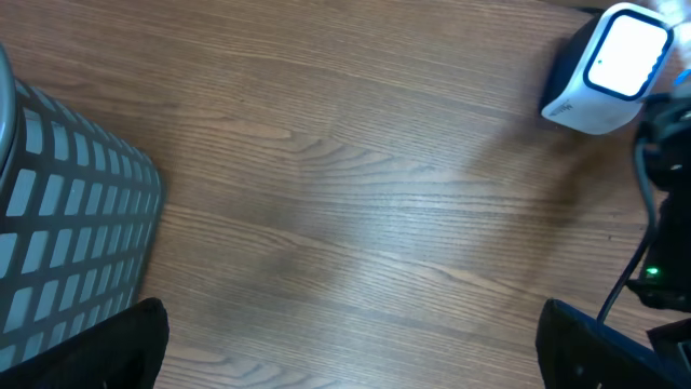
* **the grey gridded bin seen at 80,182 left or right of hand:** left
* **fingertips to the grey gridded bin seen at 80,182 along approach axis (centimetres):** 14.9
